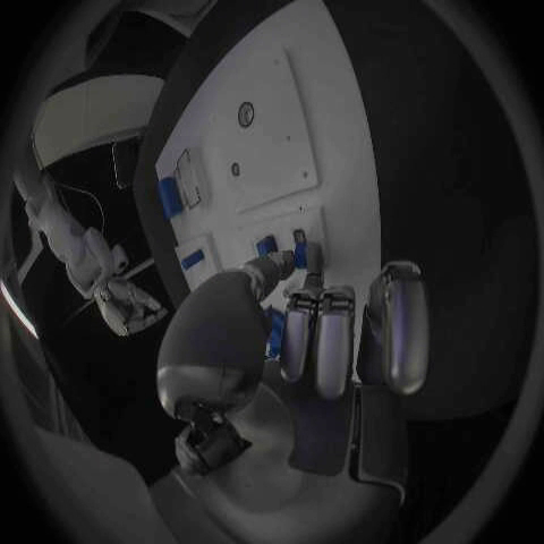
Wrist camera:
1. Would the small blue peg at 300,239 be more than 0.06 meters from the camera in this shot? Return a boolean.
true
2. What depth does the camera see pixel 236,103 at?
0.125 meters
3. Has pixel 253,166 got more than 0.19 meters of space between it and the camera? Return a boolean.
false
4. Between pixel 248,244 and the small blue peg at 300,239, what's the distance?
0.069 meters
5. From the camera, how far is pixel 248,119?
0.127 meters
6. Report the depth value at pixel 171,141.
0.206 meters
7. Tell me how far it is between pixel 253,166 and pixel 171,141.
0.204 meters
